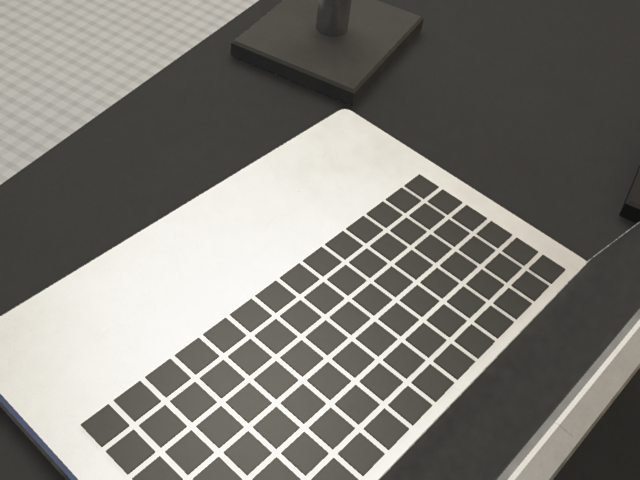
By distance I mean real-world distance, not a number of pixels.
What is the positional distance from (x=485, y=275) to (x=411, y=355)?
0.077 m

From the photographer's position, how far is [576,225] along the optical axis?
0.516 meters

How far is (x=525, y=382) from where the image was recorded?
27.5 centimetres

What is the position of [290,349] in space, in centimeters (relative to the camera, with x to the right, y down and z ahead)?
(-1.5, 5.7, 41.1)

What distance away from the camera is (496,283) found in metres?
0.456

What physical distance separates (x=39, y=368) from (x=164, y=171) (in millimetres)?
167

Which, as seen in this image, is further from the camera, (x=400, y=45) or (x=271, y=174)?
(x=400, y=45)

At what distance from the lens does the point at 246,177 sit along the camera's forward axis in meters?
0.498

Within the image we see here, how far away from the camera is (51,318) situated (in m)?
0.411

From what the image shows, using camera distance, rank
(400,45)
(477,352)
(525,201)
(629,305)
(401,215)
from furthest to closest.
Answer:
(400,45) > (525,201) > (401,215) > (477,352) > (629,305)

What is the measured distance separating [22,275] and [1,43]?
1.774 meters

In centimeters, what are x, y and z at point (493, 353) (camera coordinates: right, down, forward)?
(9.3, 6.1, 42.3)

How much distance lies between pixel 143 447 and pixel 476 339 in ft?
0.599

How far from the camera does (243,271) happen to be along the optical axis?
0.445 m

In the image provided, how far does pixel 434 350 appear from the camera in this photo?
0.420m

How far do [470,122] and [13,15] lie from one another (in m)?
1.854

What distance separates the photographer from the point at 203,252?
45.2cm

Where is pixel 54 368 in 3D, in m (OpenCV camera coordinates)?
(-0.131, 0.064, 0.391)

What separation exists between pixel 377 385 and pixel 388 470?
2.03 inches

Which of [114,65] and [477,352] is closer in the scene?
[477,352]

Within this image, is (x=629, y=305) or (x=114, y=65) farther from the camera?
(x=114, y=65)

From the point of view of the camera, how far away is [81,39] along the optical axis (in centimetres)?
205.8

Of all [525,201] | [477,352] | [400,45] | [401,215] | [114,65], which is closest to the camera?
[477,352]
